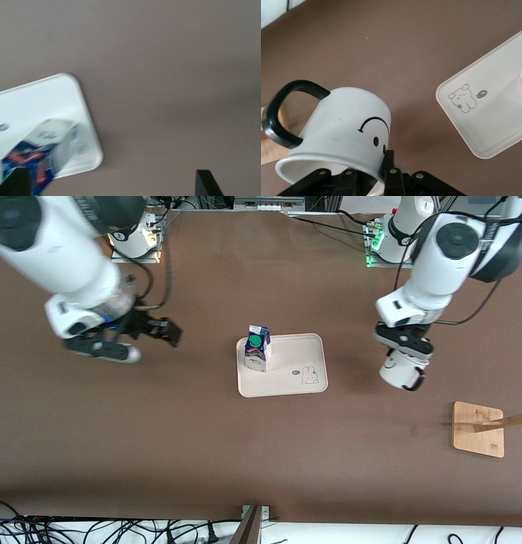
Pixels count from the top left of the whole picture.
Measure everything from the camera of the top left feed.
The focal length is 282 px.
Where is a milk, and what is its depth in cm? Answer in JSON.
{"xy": [35, 157], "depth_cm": 43.8}
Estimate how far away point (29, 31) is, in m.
0.58
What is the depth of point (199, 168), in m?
0.59
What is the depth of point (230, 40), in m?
0.54
